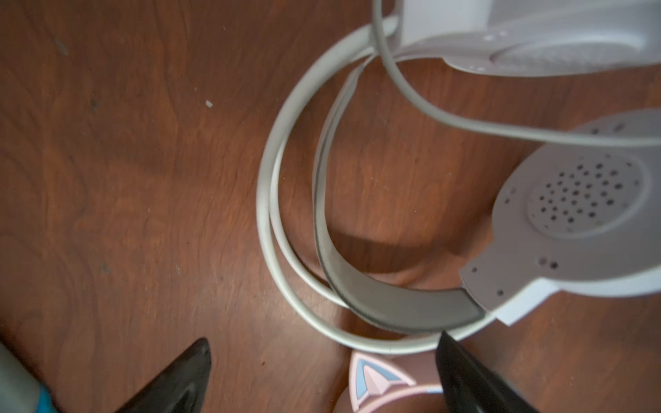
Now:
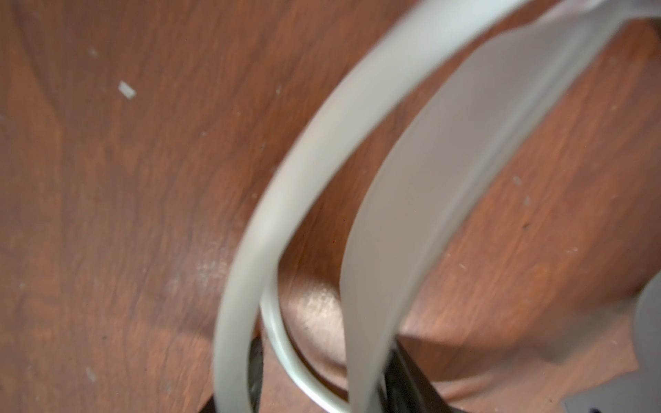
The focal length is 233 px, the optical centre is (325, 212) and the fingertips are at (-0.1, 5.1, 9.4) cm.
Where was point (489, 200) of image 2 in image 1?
[391, 147]
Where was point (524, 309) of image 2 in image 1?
[431, 215]
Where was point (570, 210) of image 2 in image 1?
[439, 150]
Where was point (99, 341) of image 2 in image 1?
[185, 245]
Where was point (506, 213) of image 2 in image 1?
[403, 154]
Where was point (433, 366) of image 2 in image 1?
[382, 260]
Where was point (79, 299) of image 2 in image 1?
[176, 218]
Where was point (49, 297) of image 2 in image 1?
[161, 218]
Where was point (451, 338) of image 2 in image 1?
[389, 238]
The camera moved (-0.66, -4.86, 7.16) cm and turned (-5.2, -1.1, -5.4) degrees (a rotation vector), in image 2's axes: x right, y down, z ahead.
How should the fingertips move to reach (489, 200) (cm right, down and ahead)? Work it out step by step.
Same point in image 1: (391, 147)
Lens distortion: small
With the camera's turn undone = (391, 147) rotated by (5.2, 1.1, 5.4) degrees = (405, 130)
Shift in x = 405 - 489 = -84 px
Pixels from centre = 405 - 325 = 80 px
Depth = (focal length × move right - pixels from centre × move ahead) / shift = (233 × (-0.66) - 80 × 7.16) / (-84) = (-153.78 - 572.8) / (-84) = -726.58 / (-84) = 8.6 cm
Right of the camera = (x - centre x) × depth / focal length = (489 - 325) × 8.6 / 233 = 6.1 cm
Down from the camera = (y - centre y) × depth / focal length = (200 - 212) × 8.6 / 233 = -0.4 cm
From the fingertips = (right, down, depth) - fingertips = (6.1, -0.4, 8.6) - (-0.1, 5.1, 9.4) = (6.2, -5.5, -0.8) cm
Would closing now pinch that exact spot? no
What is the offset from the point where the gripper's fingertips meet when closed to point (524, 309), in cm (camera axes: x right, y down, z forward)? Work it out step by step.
Same point in image 1: (431, 215)
Lens distortion: small
With the camera's turn undone = (431, 215) rotated by (5.2, 1.1, 5.4) degrees = (437, 204)
Shift in y = 204 - 309 = -105 px
Pixels from centre = 204 - 212 = -8 px
Depth = (focal length × move down - pixels from centre × move ahead) / shift = (233 × (-4.86) - (-8) × 7.16) / (-105) = (-1132.38 - (-57.28)) / (-105) = -1075.1 / (-105) = 10.2 cm
Right of the camera ≈ 8.8 cm
Down from the camera ≈ 4.0 cm
From the fingertips = (right, down, depth) - fingertips = (8.8, 4.0, 10.2) - (-0.1, 5.1, 9.4) = (8.9, -1.1, 0.8) cm
Would closing now pinch that exact spot? no
